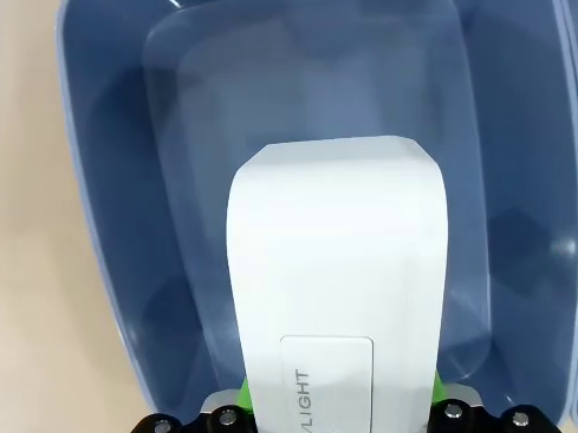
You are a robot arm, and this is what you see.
In camera coordinates, the spot at column 480, row 91 has a depth of 21.3 cm.
The camera sees the spot at column 92, row 77 at a depth of 16.0 cm.
The scene depth at the clock at column 341, row 309 is 8.4 cm.
The real-world distance between the clock at column 341, row 309 and the spot at column 480, row 91 is approximately 18.2 cm.
Taking depth into account, the spot at column 298, row 256 and the spot at column 257, row 421 are 4.8 cm apart.
In terms of distance to the camera, between the spot at column 500, row 274 and the spot at column 298, row 256 the larger belongs to the spot at column 500, row 274.
The depth offset of the spot at column 465, row 96 relative to the spot at column 257, row 421 is 12.4 cm.
Along the camera's viewing axis, the spot at column 304, row 19 is 21.5 cm out.
